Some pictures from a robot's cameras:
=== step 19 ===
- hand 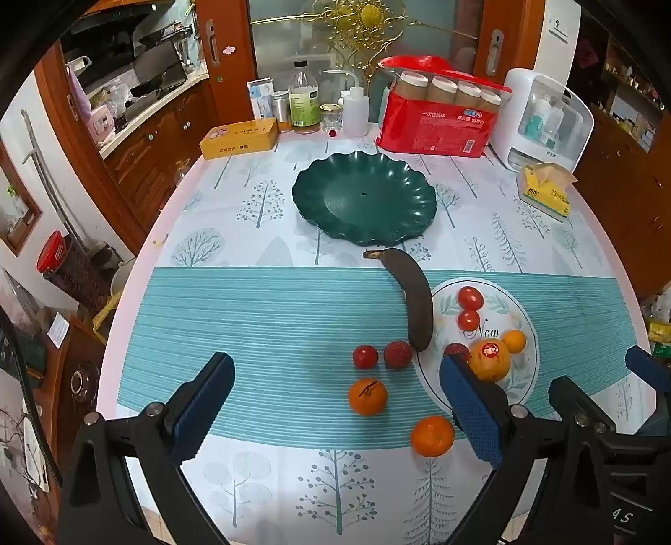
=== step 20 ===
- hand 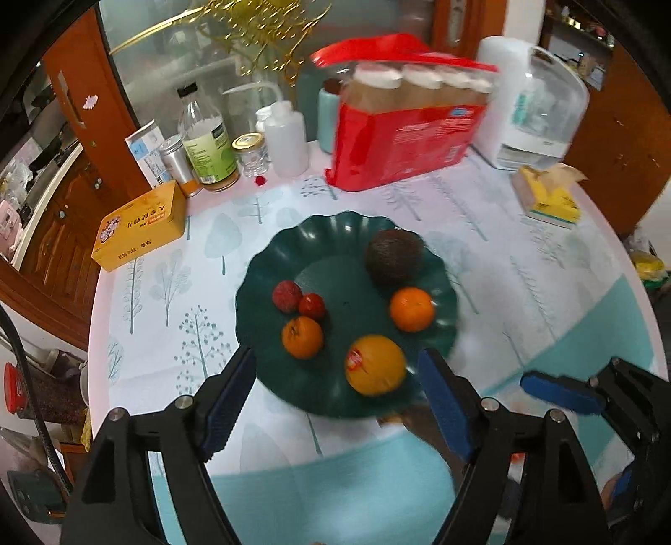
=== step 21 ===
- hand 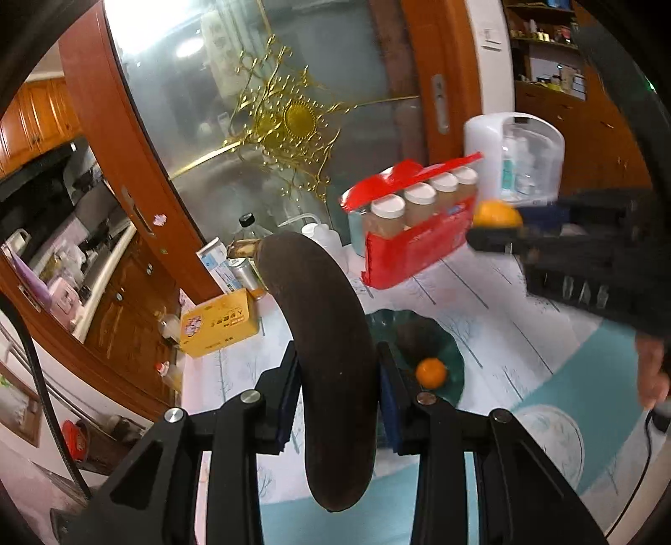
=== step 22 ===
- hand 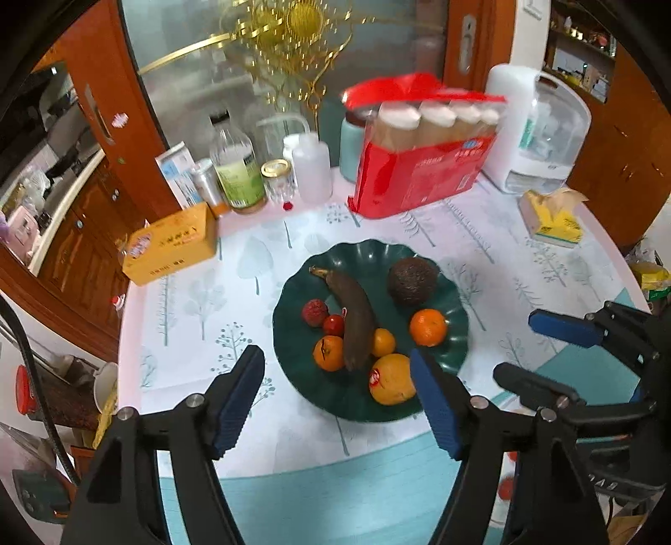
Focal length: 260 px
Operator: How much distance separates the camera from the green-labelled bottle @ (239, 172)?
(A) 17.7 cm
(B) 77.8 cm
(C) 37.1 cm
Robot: C
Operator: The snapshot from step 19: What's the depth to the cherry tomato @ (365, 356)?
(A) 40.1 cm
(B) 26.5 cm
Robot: B
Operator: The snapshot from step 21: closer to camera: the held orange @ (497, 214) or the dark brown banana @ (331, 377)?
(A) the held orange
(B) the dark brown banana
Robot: B
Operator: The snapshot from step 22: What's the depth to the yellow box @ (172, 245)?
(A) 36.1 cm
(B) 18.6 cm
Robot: A
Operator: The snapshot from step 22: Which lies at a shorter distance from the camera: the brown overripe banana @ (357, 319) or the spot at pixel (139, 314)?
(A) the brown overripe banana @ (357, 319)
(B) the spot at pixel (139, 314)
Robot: A
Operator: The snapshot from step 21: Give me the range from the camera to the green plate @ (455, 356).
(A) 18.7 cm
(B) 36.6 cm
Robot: B
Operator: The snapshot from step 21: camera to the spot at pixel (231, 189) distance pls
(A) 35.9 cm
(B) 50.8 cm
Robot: B
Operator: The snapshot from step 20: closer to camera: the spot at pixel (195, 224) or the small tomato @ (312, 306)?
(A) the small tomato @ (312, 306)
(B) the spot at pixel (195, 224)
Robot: A
